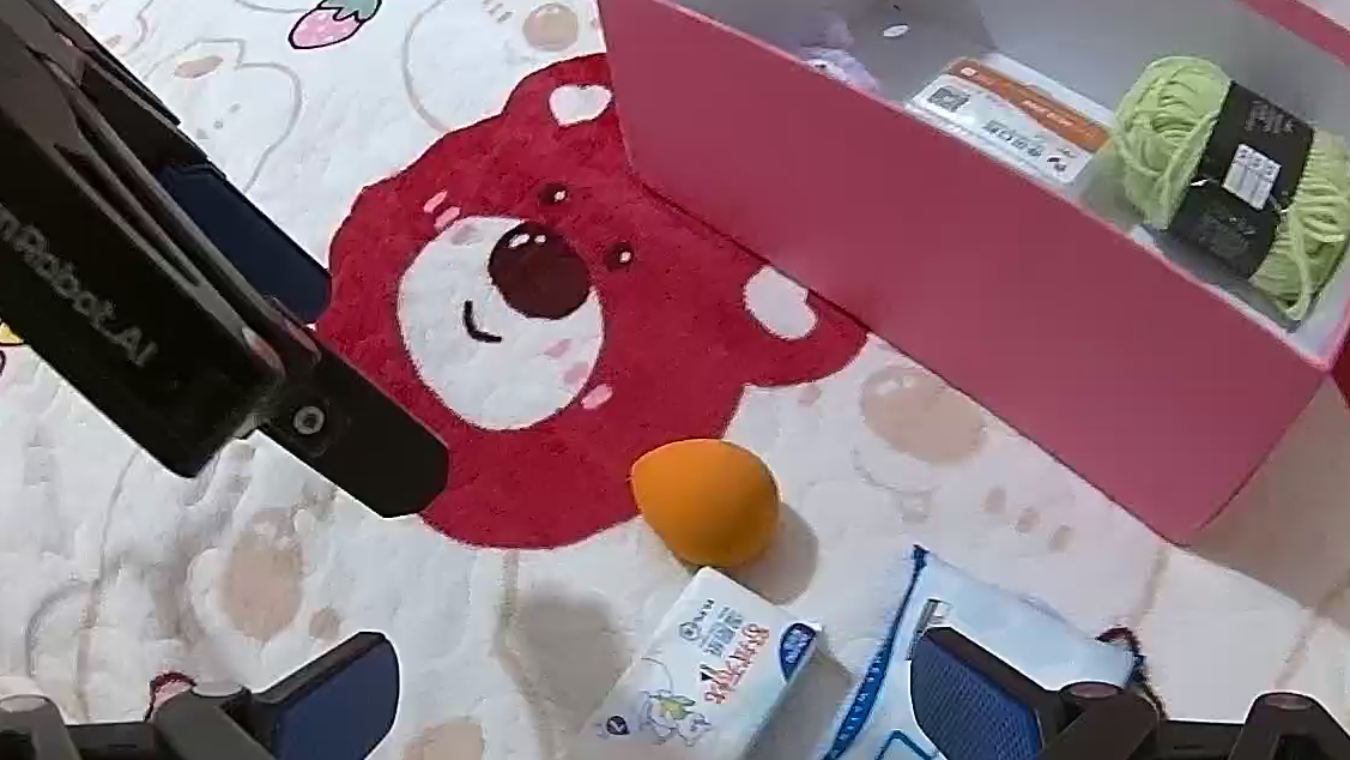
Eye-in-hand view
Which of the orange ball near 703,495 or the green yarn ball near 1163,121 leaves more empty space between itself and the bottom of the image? the green yarn ball
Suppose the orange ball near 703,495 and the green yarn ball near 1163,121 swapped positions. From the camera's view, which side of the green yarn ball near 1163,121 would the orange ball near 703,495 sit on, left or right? right
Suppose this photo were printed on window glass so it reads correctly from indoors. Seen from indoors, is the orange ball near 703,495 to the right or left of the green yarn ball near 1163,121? left
